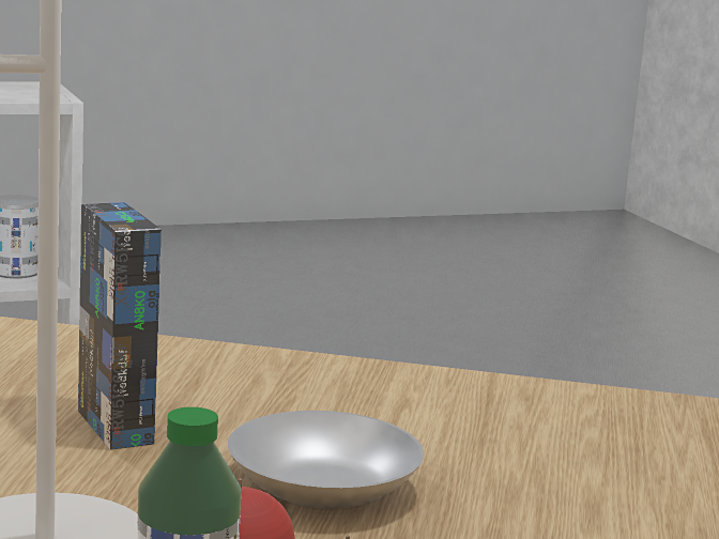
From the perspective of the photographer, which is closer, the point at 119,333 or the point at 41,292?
the point at 41,292

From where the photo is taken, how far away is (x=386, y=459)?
1219 millimetres

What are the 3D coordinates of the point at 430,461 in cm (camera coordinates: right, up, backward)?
(5.9, -15.9, -126.0)

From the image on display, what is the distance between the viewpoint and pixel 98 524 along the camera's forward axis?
1.078 meters

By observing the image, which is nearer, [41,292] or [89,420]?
[41,292]

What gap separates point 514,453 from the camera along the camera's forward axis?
128.7 cm

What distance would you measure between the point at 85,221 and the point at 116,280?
8.2cm

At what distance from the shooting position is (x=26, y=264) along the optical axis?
223.0 centimetres

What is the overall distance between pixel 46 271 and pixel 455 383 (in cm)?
54.7

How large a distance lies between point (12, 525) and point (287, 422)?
0.260m

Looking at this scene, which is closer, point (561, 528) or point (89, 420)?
point (561, 528)

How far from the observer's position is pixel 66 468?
1199mm

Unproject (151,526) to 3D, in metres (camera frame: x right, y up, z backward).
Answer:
(-0.123, -0.152, -0.903)

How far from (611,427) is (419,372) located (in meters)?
0.203

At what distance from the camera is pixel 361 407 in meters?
1.366

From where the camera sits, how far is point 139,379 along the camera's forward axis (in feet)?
4.047

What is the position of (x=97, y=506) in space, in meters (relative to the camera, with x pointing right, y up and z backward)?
(-0.189, -0.171, -1.106)

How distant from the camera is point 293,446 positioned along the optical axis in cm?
123.7

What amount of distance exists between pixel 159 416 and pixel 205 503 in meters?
0.428

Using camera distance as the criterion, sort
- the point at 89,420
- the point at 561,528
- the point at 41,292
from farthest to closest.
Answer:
the point at 89,420, the point at 561,528, the point at 41,292

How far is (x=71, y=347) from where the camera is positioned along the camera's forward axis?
57.95 inches

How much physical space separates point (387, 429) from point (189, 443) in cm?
36.0

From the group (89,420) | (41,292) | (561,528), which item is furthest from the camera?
(89,420)
